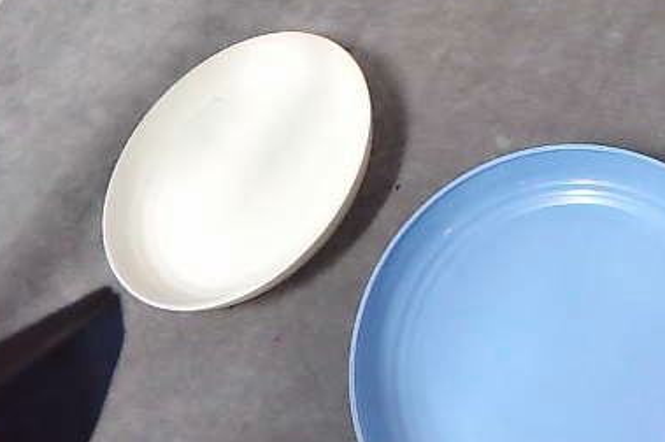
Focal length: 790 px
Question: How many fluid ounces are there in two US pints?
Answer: 32 fluid ounces

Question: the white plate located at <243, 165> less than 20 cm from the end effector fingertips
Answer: nope

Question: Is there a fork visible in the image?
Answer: No, there is none.

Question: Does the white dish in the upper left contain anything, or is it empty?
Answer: It is empty.

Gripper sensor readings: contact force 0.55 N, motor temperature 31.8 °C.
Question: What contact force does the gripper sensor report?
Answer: 0.55 N

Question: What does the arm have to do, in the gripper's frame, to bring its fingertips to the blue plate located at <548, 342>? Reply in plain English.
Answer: Your fingertips get to the blue plate located at <548, 342> if you move the hand 6.4 cm to the right, 16.2 cm down and 20.7 cm forward.

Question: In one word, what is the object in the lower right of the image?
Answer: Plate

